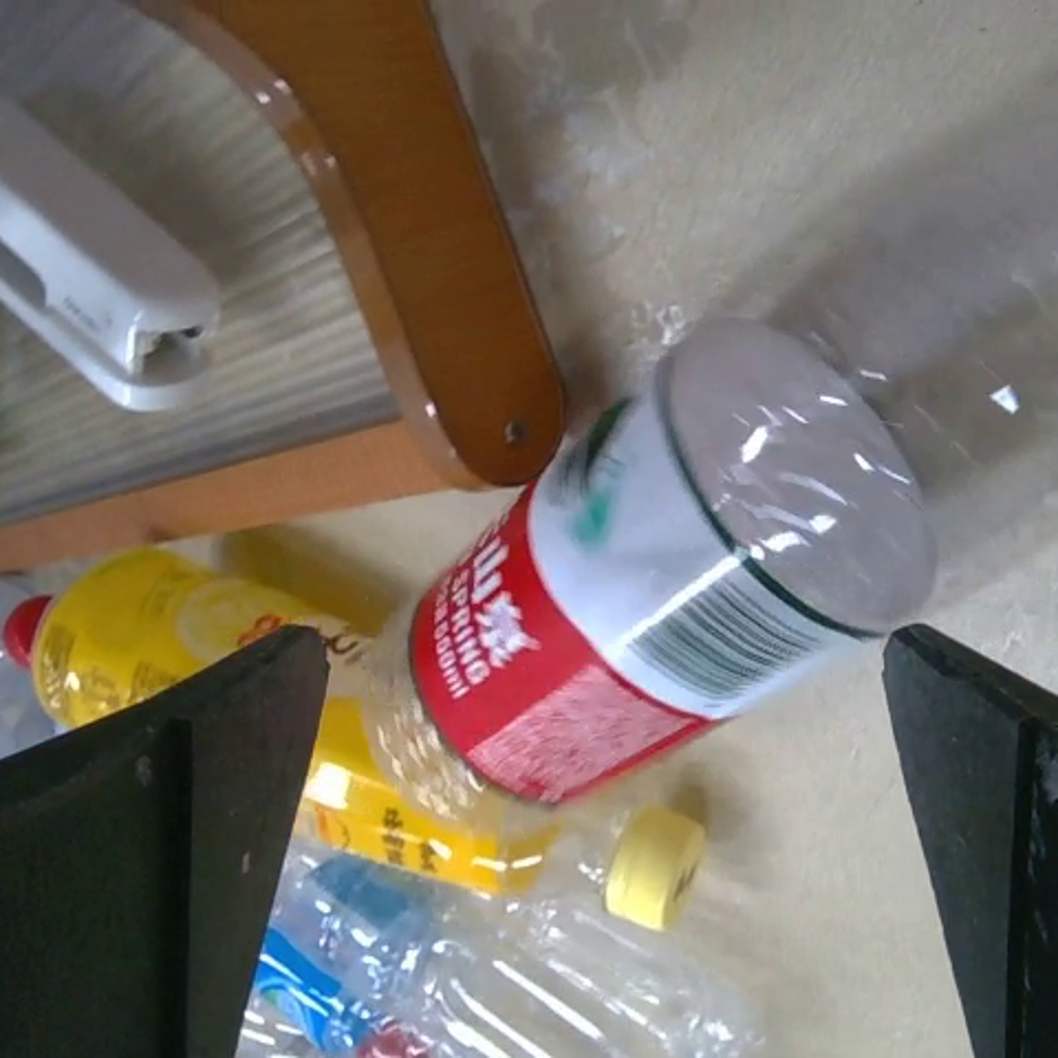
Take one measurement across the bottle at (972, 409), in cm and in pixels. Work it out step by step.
True span ≈ 6.1 cm
Edge pixels: (840, 243), (1045, 500)
Apparent span = √((1045 − 840)² + (500 − 243)²) = 329 px
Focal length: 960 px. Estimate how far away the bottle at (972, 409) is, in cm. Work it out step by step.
Depth = focal length × true span / apparent span = 960 × 6.1 / 329 = 17.8 cm
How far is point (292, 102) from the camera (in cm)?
17.8
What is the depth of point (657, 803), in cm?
27.5
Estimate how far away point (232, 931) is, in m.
0.113
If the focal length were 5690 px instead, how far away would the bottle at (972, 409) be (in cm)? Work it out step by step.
Depth = focal length × true span / apparent span = 5690 × 6.1 / 329 = 105.5 cm
